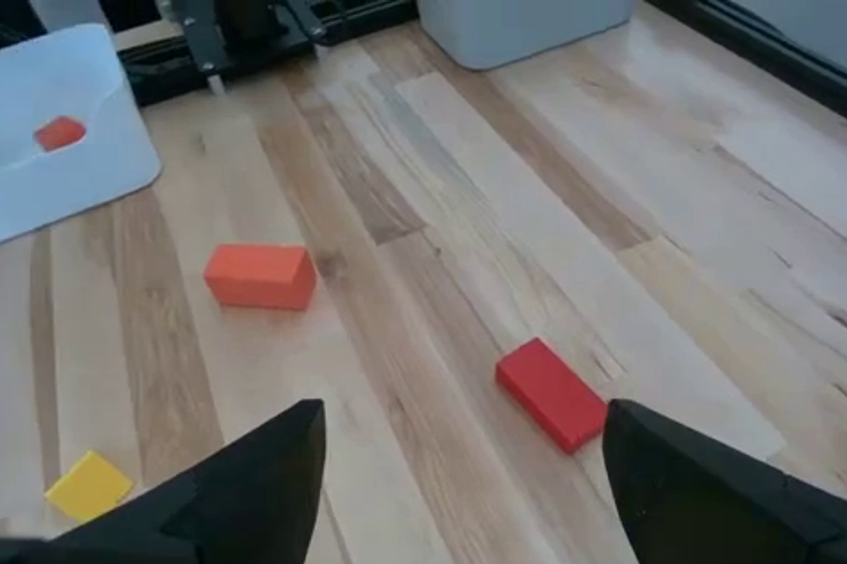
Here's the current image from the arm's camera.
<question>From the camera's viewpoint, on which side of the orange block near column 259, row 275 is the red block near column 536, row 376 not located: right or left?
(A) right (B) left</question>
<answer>(B)</answer>
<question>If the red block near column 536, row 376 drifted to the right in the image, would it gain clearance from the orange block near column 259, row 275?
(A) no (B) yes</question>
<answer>(B)</answer>
